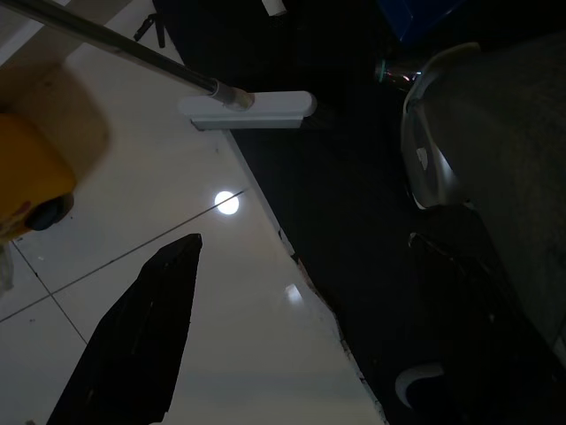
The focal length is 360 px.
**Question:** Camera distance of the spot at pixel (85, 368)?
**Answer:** The depth is 6.5 centimetres.

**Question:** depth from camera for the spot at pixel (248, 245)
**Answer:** It's about 66.9 centimetres away.

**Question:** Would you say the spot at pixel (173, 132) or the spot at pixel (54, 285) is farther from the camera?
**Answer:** The spot at pixel (54, 285) is farther.

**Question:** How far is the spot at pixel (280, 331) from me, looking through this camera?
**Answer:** I'd say 69.1 centimetres.

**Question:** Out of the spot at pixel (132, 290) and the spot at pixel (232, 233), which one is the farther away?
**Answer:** The spot at pixel (232, 233) is further.

